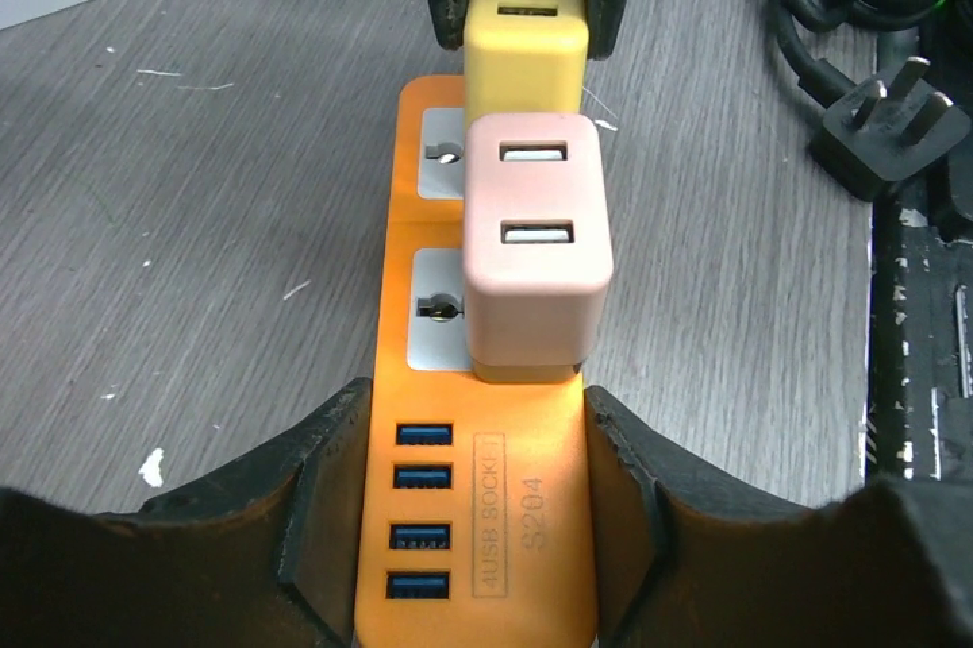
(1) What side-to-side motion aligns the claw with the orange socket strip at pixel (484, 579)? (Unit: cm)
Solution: right 0.2
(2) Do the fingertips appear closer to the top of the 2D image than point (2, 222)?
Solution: no
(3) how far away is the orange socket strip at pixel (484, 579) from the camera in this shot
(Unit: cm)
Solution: 11.6
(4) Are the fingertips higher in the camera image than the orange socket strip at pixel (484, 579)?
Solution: yes
